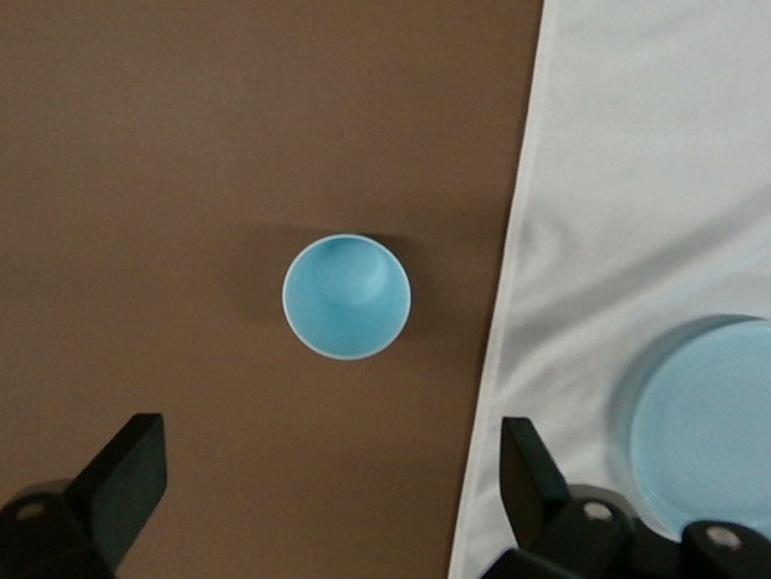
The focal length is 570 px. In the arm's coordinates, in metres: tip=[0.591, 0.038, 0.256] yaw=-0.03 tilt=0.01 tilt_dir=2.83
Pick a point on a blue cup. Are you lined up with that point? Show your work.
Blue cup: pixel (345, 292)
Going straight down, the gripper lands at: (358, 287)
Offset right in the picture ≈ -0.010 m
Offset up in the picture ≈ -0.002 m
Picture right, in the arm's axes = (cos(yaw), sin(yaw)) = (cos(-0.03), sin(-0.03)) = (1.000, -0.030)
Picture up, in the arm's axes = (-sin(yaw), cos(yaw)) = (0.030, 1.000)
Move = offset right * picture right + offset up * picture up = -0.010 * (1.000, -0.030) + (-0.002) * (0.030, 1.000) = (-0.010, -0.002) m
New position = tip + move = (0.591, 0.038) + (-0.010, -0.002) = (0.581, 0.036) m
Distance to move = sqrt((-0.010)^2 + (-0.002)^2) = 0.010 m
Lined up (within 0.02 m)? 0.010 < 0.02, so yes
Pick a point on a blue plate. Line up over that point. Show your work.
Blue plate: pixel (732, 444)
Going straight down, the gripper lands at: (358, 287)
Offset right in the picture ≈ 0.286 m
Offset up in the picture ≈ -0.129 m
Picture right, in the arm's axes = (cos(yaw), sin(yaw)) = (cos(-0.03), sin(-0.03)) = (1.000, -0.030)
Picture up, in the arm's axes = (-sin(yaw), cos(yaw)) = (0.030, 1.000)
Move = offset right * picture right + offset up * picture up = 0.286 * (1.000, -0.030) + (-0.129) * (0.030, 1.000) = (0.282, -0.138) m
New position = tip + move = (0.591, 0.038) + (0.282, -0.138) = (0.873, -0.100) m
Distance to move = sqrt(0.282^2 + (-0.138)^2) = 0.314 m
Lined up before the move (within 0.02 m)? 0.314 >= 0.02, so no
